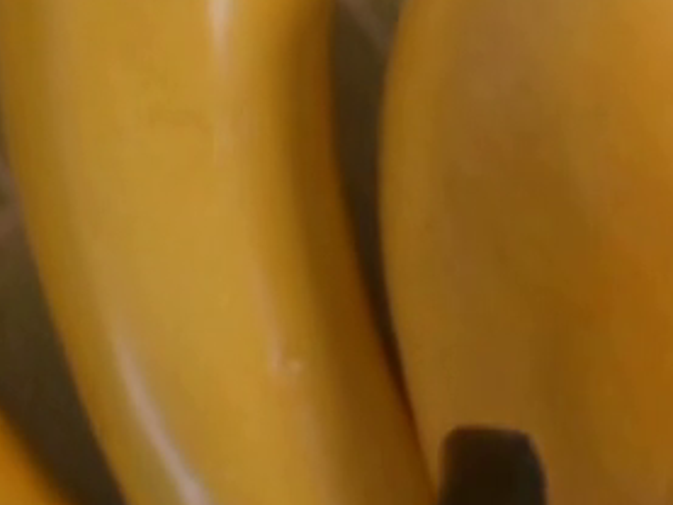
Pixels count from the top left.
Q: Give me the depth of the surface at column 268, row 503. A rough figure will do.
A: 15 cm
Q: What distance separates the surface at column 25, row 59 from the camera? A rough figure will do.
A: 15 cm
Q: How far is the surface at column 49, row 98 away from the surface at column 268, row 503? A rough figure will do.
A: 5 cm
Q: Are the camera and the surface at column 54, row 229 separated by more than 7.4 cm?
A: yes
